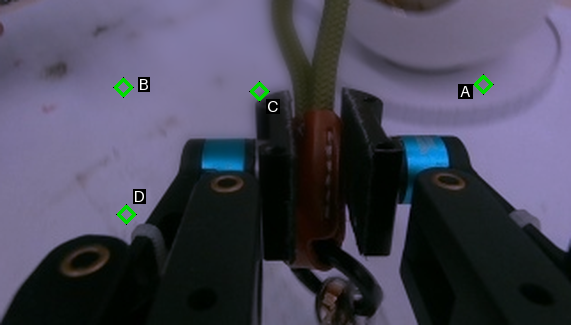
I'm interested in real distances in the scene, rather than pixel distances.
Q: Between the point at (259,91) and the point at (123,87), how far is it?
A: 11.6 centimeters
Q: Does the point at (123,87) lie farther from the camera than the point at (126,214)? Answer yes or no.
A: yes
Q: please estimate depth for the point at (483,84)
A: 23.7 centimeters
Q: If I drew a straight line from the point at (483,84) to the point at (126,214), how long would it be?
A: 23.0 centimeters
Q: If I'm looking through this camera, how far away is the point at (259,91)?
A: 28.0 centimeters
